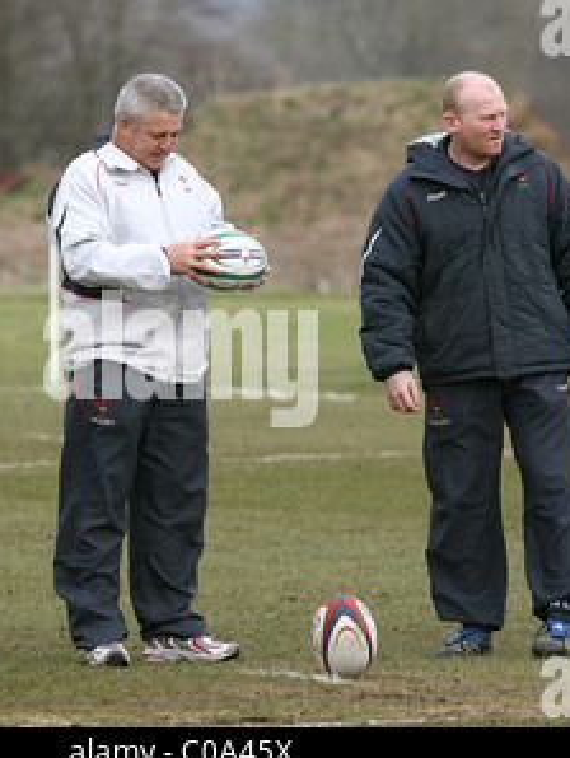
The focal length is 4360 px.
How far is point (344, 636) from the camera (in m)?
16.266
